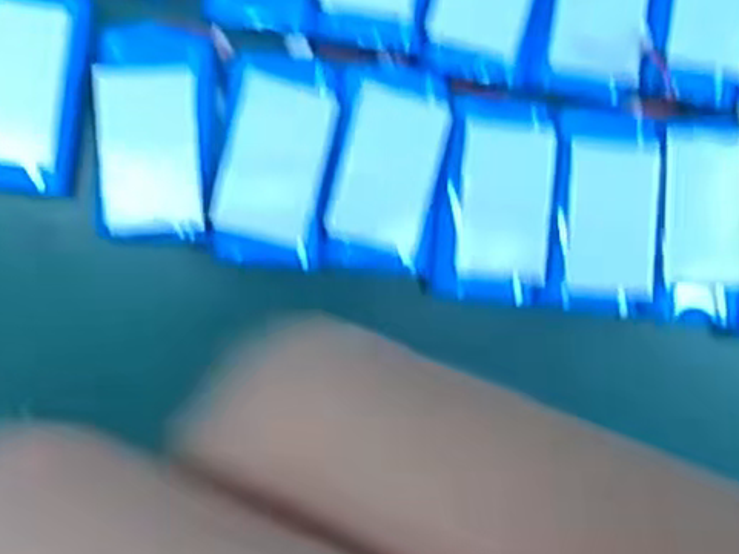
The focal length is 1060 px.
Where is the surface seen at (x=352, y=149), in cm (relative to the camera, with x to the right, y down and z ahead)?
(-0.6, -4.2, 34.7)

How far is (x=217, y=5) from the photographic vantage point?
346mm

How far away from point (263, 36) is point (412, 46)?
0.050 metres

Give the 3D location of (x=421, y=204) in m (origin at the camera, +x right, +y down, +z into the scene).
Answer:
(0.017, -0.024, 0.350)

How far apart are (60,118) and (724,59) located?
223 millimetres

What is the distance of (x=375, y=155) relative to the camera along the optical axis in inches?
13.74

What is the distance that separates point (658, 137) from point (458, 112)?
0.224 ft

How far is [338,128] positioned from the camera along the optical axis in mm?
346

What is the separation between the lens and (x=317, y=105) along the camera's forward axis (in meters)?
0.346

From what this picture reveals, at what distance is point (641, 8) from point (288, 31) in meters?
0.118

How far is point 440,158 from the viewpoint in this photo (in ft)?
1.148

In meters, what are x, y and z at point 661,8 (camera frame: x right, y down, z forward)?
(0.099, -0.091, 0.358)

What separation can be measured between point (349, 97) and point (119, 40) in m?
0.077

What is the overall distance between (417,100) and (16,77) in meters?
0.129

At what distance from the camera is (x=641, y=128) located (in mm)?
360

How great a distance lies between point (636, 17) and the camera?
1.158 feet

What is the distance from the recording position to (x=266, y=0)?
34.6 cm

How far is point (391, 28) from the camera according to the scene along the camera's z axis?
34.6cm
